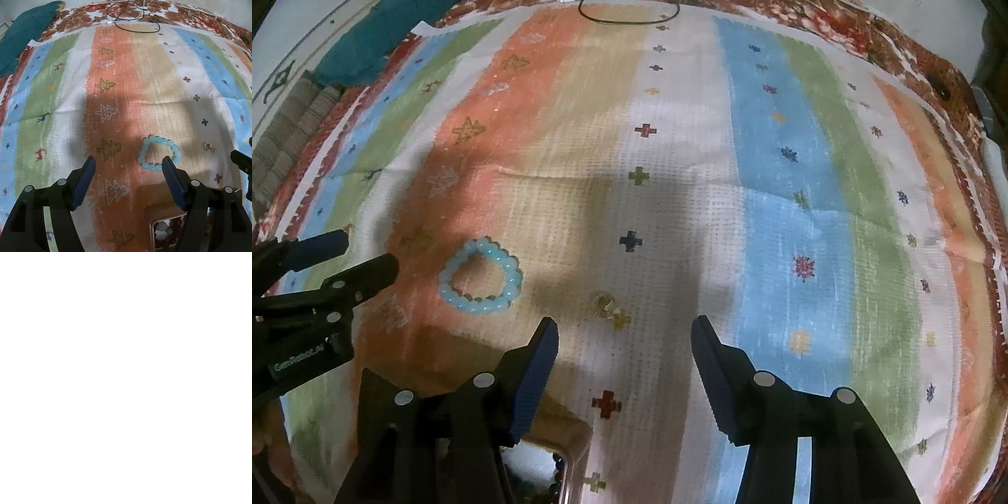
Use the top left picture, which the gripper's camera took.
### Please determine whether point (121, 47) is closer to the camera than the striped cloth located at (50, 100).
no

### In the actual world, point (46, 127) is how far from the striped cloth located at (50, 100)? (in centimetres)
6.8 cm

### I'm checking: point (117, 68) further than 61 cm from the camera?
no

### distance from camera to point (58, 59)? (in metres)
0.297 m

